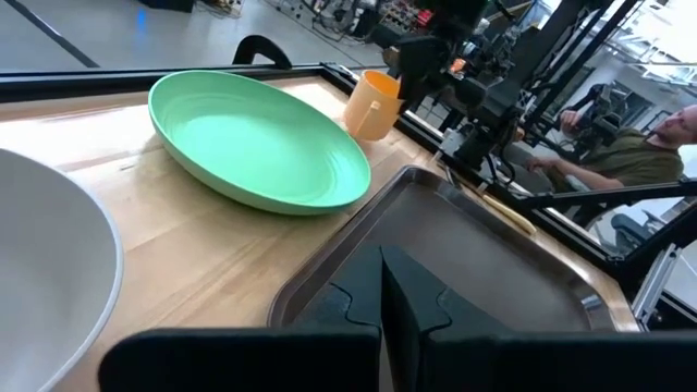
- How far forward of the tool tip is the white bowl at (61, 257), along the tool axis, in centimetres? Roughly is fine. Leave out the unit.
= 8
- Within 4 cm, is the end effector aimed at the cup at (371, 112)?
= Yes.
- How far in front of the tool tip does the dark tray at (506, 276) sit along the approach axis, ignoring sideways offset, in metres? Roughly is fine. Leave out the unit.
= 0.32
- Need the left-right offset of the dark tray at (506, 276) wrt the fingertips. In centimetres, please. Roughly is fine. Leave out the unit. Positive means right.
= 20
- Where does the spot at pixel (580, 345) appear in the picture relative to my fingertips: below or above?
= Below.
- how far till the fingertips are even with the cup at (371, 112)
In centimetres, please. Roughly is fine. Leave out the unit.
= 44
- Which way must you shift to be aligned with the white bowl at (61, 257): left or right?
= left
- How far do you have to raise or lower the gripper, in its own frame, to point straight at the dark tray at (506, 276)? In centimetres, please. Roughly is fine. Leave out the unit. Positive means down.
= 21
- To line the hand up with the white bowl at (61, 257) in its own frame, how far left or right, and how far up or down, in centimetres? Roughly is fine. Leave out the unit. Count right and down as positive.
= (-17, 4)
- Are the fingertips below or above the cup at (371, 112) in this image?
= Below.
